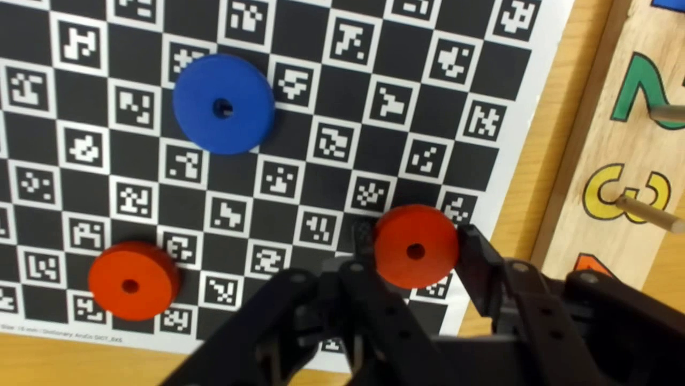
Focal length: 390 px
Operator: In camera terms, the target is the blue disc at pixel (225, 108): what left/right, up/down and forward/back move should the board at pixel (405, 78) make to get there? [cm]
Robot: 7.1cm to the left; 1.2cm down; 0.0cm back
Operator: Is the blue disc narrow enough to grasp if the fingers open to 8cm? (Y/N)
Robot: Y
